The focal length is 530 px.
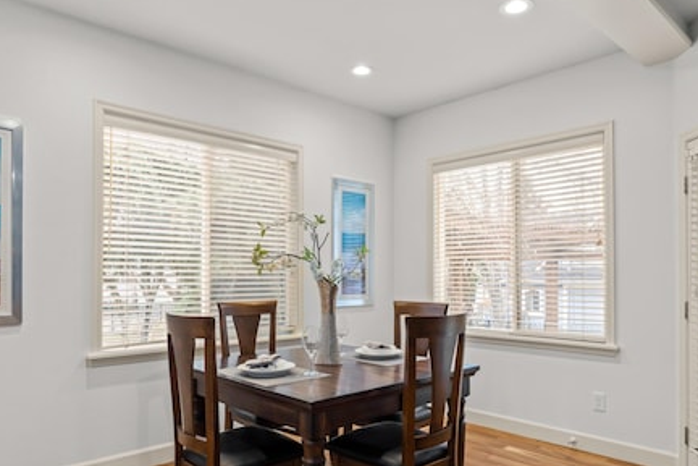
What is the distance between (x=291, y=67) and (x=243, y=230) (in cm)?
125

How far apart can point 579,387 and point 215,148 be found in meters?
3.14

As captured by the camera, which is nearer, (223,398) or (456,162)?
(223,398)

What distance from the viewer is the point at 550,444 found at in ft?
12.6

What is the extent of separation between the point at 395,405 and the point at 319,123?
2858 mm

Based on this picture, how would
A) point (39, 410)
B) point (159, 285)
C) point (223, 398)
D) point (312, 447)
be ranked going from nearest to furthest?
1. point (312, 447)
2. point (223, 398)
3. point (39, 410)
4. point (159, 285)

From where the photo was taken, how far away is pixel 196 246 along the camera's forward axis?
148 inches

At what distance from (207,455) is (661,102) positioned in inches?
134

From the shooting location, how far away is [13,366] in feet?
9.52

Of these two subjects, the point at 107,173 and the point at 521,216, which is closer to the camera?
the point at 107,173

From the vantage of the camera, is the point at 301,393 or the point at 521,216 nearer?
the point at 301,393

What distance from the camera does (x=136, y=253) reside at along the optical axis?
3452mm

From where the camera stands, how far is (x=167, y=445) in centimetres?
346

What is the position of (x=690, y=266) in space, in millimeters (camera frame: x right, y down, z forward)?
(2056, 204, 3170)

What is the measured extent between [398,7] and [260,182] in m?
1.68

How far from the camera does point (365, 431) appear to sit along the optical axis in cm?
250

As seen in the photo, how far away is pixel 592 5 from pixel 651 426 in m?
2.59

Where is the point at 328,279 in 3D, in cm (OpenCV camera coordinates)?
(-11, 25, 282)

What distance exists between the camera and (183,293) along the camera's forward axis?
3.66 metres

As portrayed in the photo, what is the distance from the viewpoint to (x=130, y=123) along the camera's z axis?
346cm

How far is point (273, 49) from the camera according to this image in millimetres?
3691

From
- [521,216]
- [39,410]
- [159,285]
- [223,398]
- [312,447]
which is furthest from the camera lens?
[521,216]

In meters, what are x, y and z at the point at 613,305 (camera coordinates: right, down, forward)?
(1.81, 0.50, 3.60)
